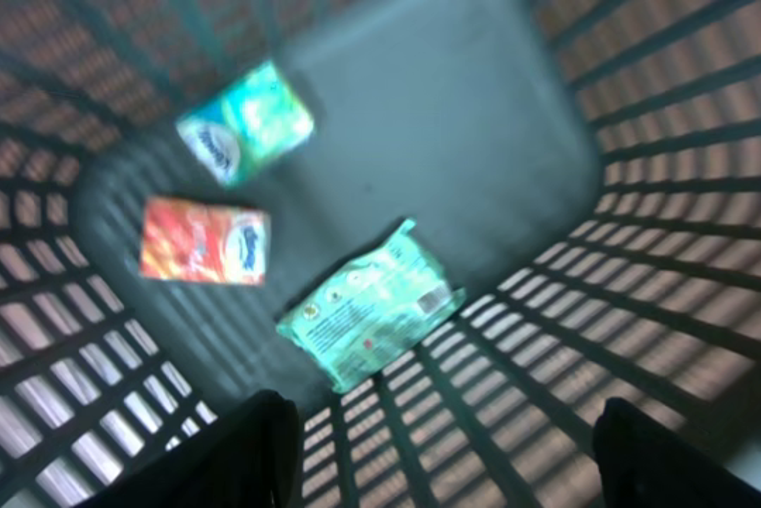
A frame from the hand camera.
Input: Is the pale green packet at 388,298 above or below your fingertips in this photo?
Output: In the photo, the pale green packet at 388,298 is above the fingertips.
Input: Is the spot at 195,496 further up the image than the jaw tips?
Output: No.
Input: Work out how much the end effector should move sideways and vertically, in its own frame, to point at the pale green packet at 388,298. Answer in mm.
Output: Go 39 millimeters to the left and 104 millimeters down.
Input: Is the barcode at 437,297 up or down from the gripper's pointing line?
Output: In the gripper's own frame, pointing straight at the barcode at 437,297 requires the gripper to move down.
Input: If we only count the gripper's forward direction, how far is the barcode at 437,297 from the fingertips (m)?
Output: Something like 0.230 meters.
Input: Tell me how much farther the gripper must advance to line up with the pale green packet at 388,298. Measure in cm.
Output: The pale green packet at 388,298: 21.8 centimeters.
